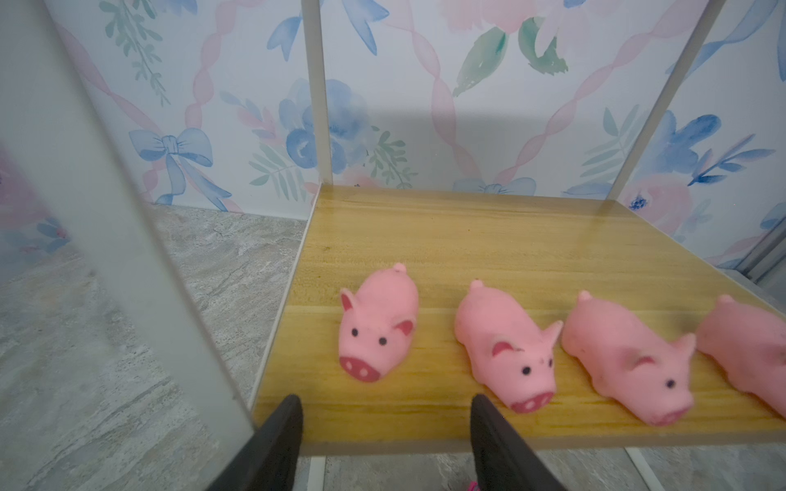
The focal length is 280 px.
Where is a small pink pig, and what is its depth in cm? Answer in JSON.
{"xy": [509, 346], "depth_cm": 10.0}
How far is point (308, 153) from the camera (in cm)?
47.3
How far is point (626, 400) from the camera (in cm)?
10.6
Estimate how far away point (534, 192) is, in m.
0.486
